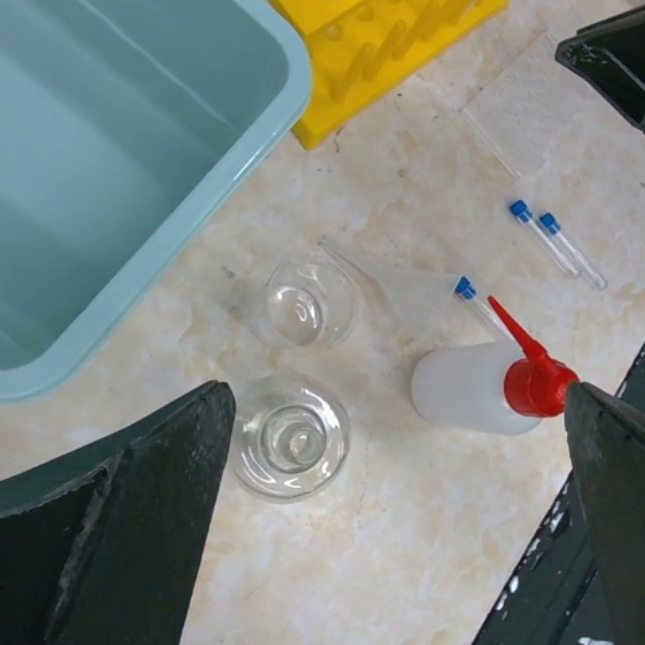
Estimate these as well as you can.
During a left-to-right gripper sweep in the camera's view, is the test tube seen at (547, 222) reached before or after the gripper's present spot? after
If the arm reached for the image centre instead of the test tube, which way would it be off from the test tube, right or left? left
